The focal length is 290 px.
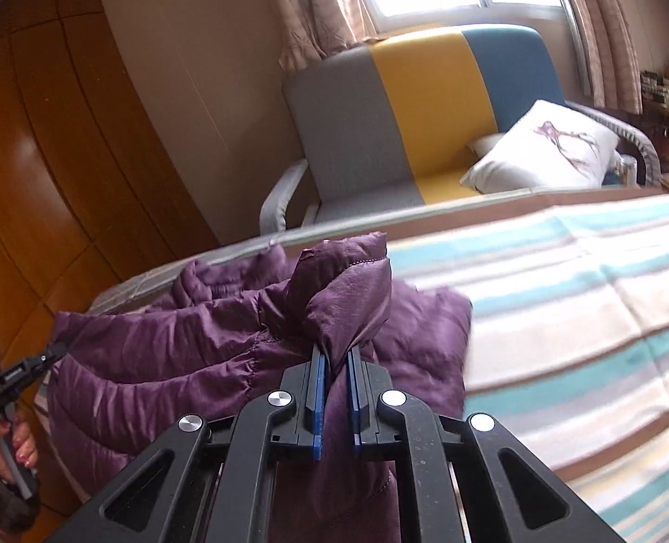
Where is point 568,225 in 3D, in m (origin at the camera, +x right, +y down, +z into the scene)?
(0.296, -0.059, 0.270)

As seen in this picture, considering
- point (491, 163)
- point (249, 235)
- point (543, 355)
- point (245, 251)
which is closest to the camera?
point (543, 355)

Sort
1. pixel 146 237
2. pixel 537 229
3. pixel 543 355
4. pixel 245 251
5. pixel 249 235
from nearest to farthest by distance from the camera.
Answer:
1. pixel 543 355
2. pixel 537 229
3. pixel 245 251
4. pixel 146 237
5. pixel 249 235

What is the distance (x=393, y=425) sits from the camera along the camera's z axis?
0.228ft

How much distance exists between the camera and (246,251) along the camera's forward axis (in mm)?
490

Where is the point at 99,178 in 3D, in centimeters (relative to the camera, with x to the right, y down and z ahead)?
(-114.4, -45.4, 98.7)

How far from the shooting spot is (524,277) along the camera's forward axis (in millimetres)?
251

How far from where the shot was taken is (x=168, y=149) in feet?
4.67

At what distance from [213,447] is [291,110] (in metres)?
1.13

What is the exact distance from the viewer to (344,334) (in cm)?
11.0

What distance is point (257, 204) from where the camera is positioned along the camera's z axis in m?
1.59

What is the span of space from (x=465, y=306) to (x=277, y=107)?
1351 mm

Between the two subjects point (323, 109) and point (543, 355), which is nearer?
point (543, 355)

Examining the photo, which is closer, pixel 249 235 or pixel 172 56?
pixel 172 56

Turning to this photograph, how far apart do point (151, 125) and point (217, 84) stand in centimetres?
52.8

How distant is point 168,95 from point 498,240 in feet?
5.71

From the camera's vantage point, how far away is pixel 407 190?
3.000 ft

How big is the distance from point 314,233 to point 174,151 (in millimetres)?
1512

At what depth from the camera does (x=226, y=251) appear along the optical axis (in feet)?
1.75

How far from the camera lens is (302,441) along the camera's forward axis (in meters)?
0.07

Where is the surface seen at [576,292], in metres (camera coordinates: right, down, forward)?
(0.240, 0.020, 0.209)

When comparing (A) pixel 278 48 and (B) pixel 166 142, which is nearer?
(A) pixel 278 48

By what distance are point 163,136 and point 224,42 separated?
0.69 m
